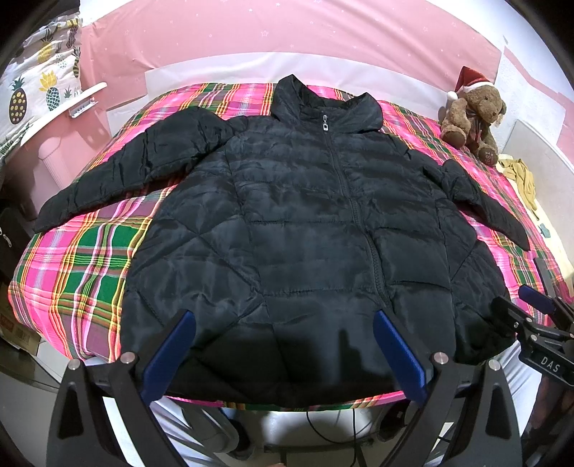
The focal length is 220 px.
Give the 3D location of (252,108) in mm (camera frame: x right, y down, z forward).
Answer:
(-91, -415, 567)

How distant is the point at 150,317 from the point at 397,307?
8.55 inches

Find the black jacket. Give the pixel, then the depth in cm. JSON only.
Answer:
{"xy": [305, 230], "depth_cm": 24.0}

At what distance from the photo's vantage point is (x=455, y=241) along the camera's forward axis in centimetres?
25.8

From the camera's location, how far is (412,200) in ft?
0.987

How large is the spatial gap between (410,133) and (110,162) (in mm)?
881

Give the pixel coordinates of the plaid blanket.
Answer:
[83, 266]

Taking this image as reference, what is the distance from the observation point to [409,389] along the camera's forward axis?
6.3 cm

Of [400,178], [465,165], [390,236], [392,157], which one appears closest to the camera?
[390,236]

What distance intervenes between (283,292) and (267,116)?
0.418m

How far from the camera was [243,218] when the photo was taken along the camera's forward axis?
245 millimetres

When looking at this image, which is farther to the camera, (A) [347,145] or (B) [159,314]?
(A) [347,145]

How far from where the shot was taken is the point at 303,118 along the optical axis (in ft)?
1.478

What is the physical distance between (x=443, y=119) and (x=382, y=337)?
109.4 centimetres

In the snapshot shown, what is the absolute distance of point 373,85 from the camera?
0.715 m

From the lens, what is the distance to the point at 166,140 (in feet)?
1.016

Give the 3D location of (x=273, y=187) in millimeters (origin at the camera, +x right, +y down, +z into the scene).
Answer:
(-13, -77, 282)

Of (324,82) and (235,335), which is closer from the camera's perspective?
(235,335)

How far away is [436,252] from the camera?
237 mm
